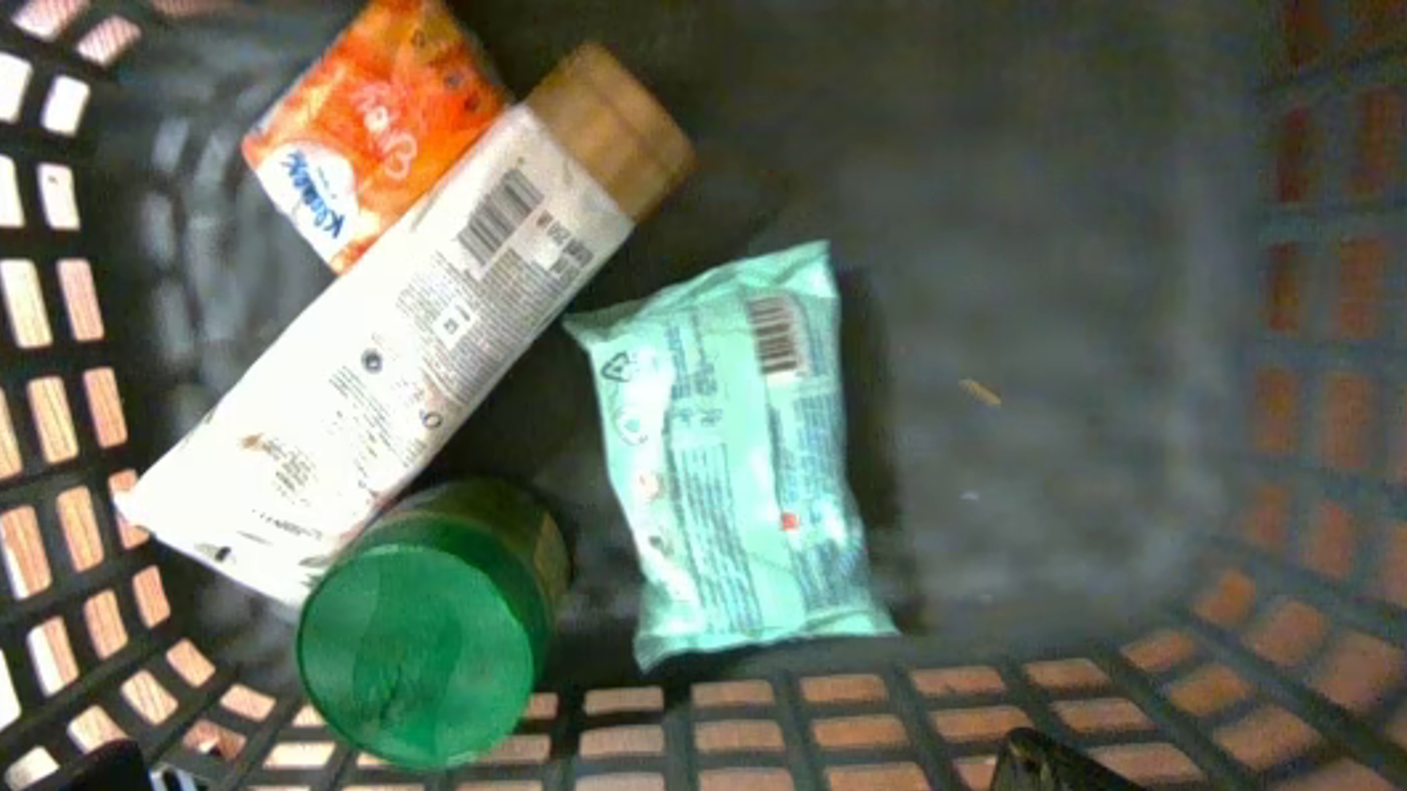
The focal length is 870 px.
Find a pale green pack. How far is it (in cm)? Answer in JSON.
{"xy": [715, 357], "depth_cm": 25.3}
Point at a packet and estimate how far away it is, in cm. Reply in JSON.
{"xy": [359, 136], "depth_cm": 25.3}
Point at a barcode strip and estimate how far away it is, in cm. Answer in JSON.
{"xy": [513, 197], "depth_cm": 23.5}
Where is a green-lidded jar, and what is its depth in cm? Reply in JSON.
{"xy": [431, 609], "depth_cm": 22.8}
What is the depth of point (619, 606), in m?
0.310
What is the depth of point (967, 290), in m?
0.276
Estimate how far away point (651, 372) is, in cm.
25.7
